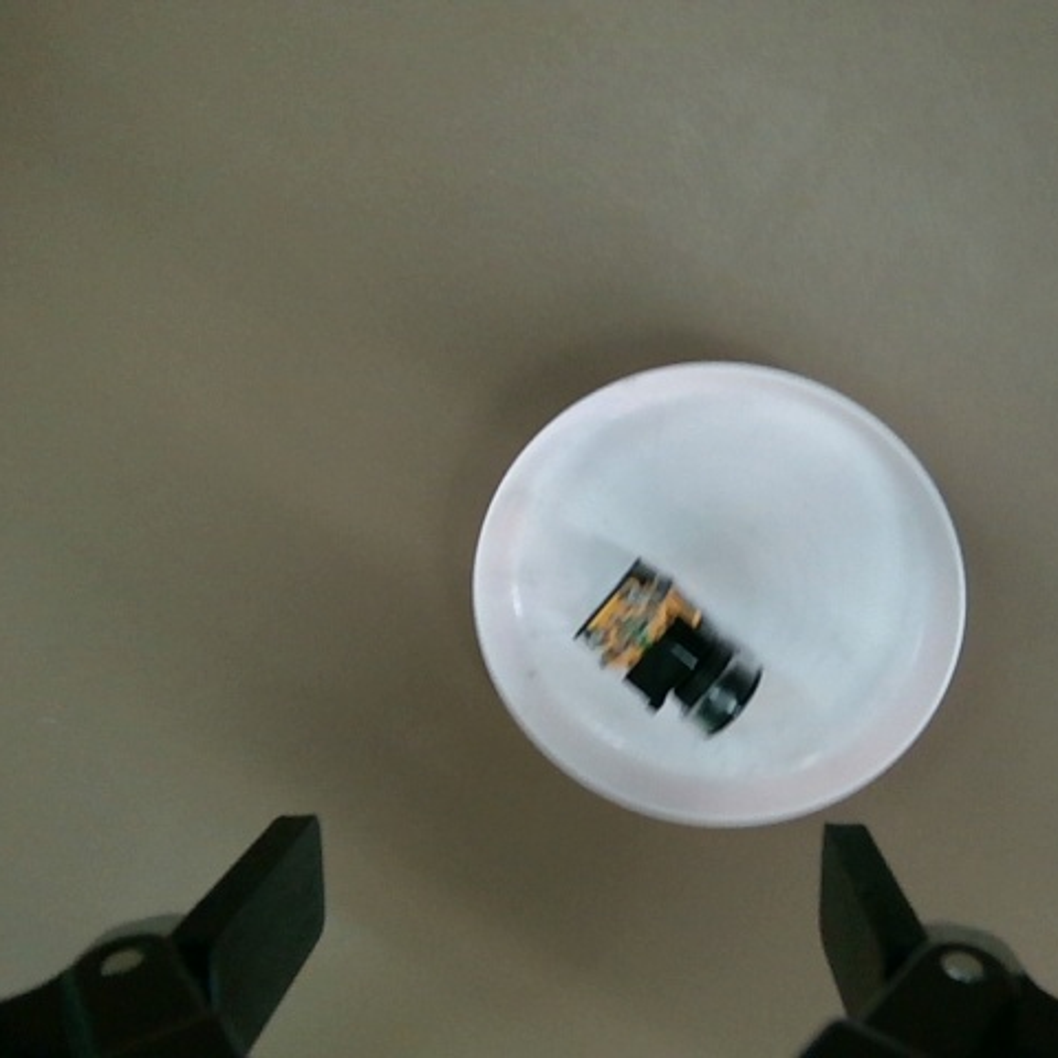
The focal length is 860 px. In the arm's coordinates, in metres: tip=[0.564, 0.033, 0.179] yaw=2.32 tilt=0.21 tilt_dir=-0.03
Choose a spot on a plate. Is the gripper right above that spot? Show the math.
Plate: at (807, 486)
Spot straight below the gripper: (669, 570)
Gap right in the image ≈ 0.050 m
Gap up in the image ≈ 0.034 m
Image right, in the arm's axes = (cos(yaw), sin(yaw)) = (cos(2.32), sin(2.32)) = (-0.681, 0.732)
Image up, in the arm's axes = (-sin(yaw), cos(yaw)) = (-0.732, -0.681)
Move = gap right · image right + gap up · image up = 0.050 · (-0.681, 0.732) + 0.034 · (-0.732, -0.681) = (-0.059, 0.013) m
New position = tip + move = (0.564, 0.033) + (-0.059, 0.013) = (0.505, 0.046) m
Length of the move = √((-0.059)² + 0.013²) = 0.060 m
Lined up (within 0.02 m)? 0.060 ≥ 0.02, so no
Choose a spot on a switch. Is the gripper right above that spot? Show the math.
Switch: at (671, 642)
Spot straight below the gripper: (669, 570)
Gap right in the image ≈ 0.002 m
Gap up in the image ≈ -0.020 m
Image right, in the arm's axes = (cos(yaw), sin(yaw)) = (cos(2.32), sin(2.32)) = (-0.681, 0.732)
Image up, in the arm's axes = (-sin(yaw), cos(yaw)) = (-0.732, -0.681)
Move = gap right · image right + gap up · image up = 0.002 · (-0.681, 0.732) + (-0.020) · (-0.732, -0.681) = (0.013, 0.015) m
New position = tip + move = (0.564, 0.033) + (0.013, 0.015) = (0.577, 0.048) m
Length of the move = √(0.013² + 0.015²) = 0.01985 m
Lined up (within 0.02 m)? 0.01985 < 0.02, so yes
